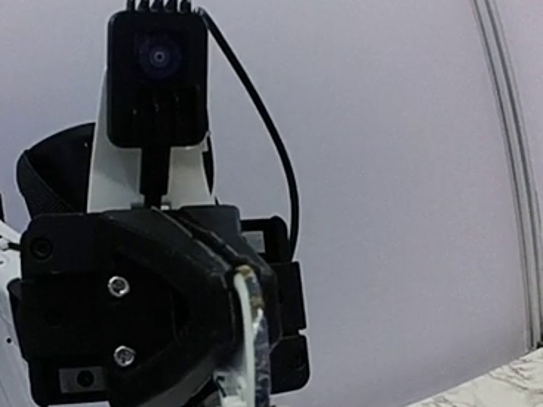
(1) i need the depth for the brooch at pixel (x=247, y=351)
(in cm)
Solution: 8.7 cm
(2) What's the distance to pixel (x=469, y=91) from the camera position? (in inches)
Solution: 31.0 in
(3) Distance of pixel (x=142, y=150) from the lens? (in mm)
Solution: 182 mm
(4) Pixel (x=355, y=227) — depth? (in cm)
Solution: 76.5 cm
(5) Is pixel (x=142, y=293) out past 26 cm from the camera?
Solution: no
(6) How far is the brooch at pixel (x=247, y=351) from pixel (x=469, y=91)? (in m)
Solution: 0.804 m
